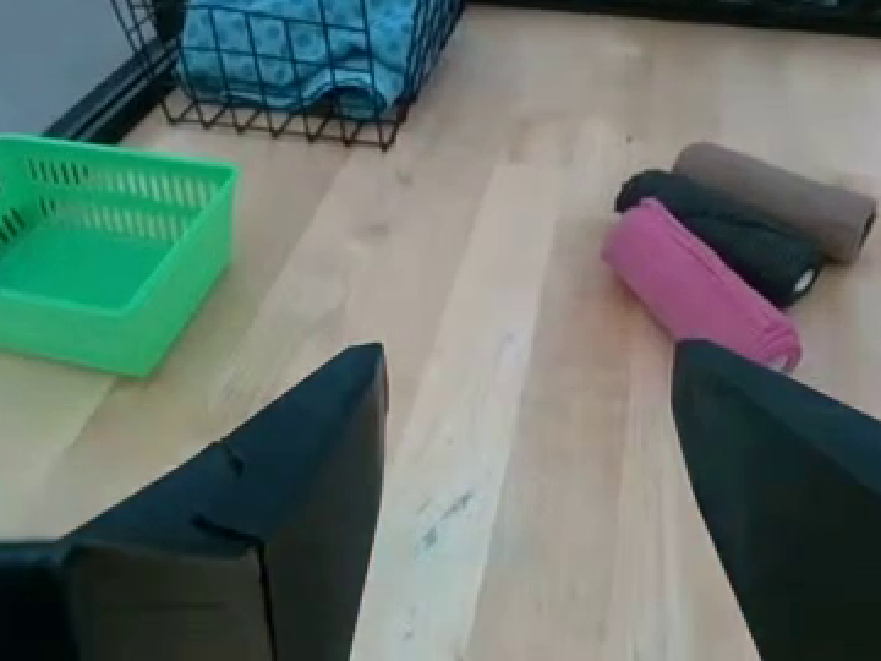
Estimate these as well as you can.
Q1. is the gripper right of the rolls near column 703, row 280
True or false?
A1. False.

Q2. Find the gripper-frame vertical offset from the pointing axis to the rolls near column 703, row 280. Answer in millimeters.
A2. Down: 89 mm.

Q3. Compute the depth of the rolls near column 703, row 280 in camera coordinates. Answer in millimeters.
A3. 359 mm.

